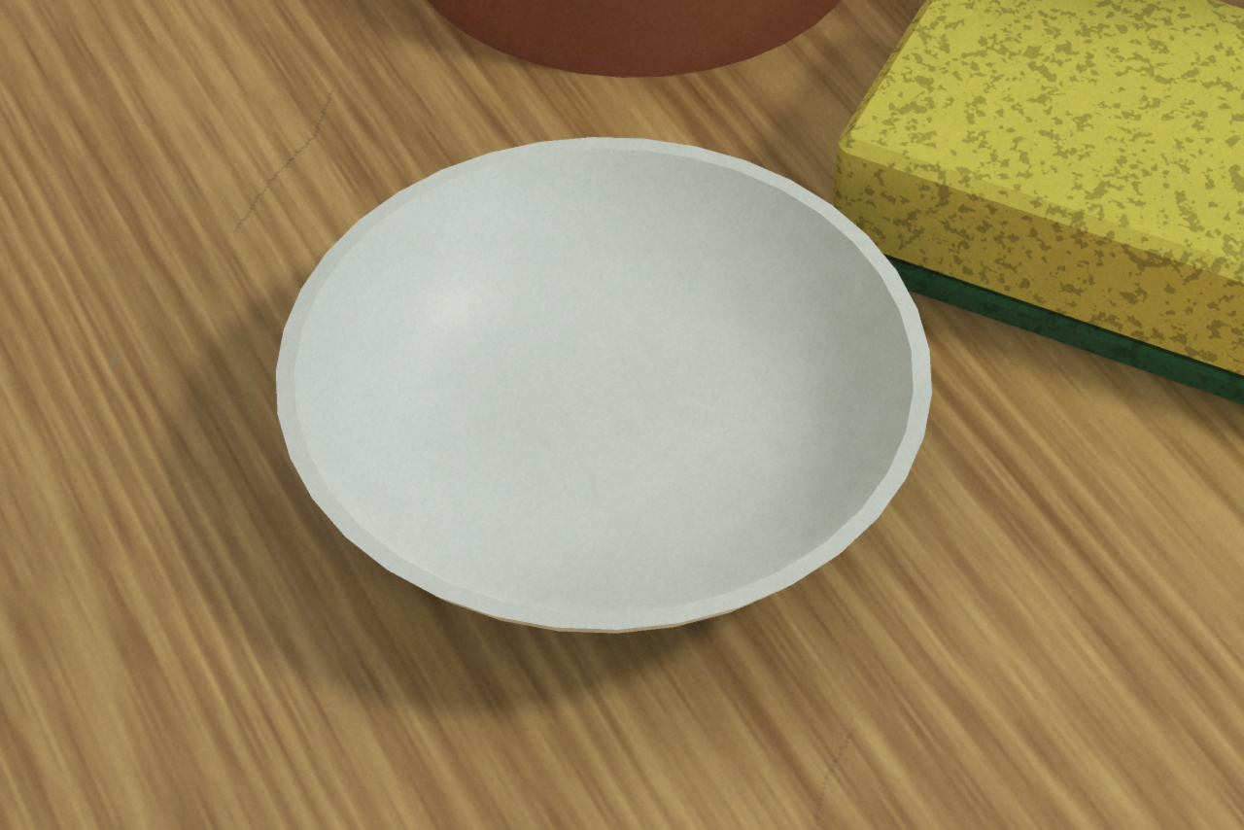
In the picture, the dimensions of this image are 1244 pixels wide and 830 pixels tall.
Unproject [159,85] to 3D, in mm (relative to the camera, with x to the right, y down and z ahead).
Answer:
(-91, -65, 455)

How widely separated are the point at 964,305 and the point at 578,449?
0.254ft

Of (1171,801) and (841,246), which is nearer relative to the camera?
(1171,801)

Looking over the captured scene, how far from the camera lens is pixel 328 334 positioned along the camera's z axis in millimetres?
386

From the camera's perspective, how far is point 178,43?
46.3 cm

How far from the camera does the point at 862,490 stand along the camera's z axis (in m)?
0.36

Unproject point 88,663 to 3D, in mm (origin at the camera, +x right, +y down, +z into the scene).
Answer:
(-85, 40, 366)

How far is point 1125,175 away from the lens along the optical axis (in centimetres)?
39.3

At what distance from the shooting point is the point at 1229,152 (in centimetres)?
39.7

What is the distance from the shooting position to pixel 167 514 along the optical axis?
0.39 meters

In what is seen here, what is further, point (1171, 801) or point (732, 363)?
point (732, 363)

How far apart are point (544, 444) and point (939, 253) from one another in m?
0.08

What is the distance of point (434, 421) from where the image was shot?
15.46 inches

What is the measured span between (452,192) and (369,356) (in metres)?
0.03

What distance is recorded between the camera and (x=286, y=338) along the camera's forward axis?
1.243 ft

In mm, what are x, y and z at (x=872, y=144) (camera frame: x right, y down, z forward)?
(43, -47, 398)

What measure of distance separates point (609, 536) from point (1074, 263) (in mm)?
93

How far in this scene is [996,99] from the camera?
406 millimetres

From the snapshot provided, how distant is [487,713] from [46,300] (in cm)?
12.2

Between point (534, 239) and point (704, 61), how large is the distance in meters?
0.07
